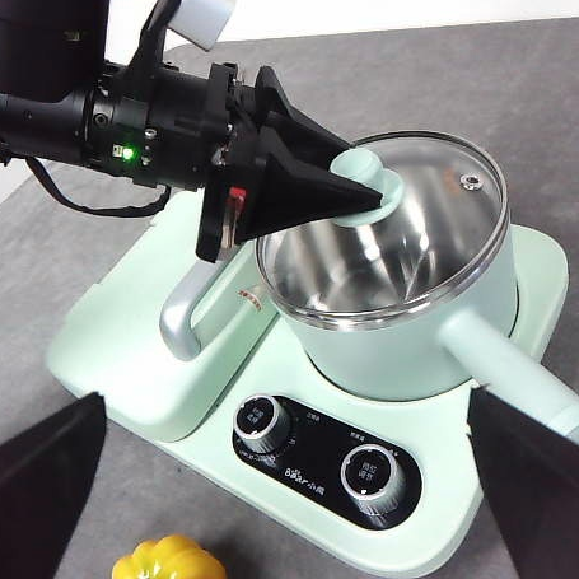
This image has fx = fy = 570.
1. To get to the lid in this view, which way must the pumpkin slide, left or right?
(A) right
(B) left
A
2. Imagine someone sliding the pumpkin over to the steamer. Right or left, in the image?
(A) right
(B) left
A
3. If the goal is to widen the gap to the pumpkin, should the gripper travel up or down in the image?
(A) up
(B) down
A
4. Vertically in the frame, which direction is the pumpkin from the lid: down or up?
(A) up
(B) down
B
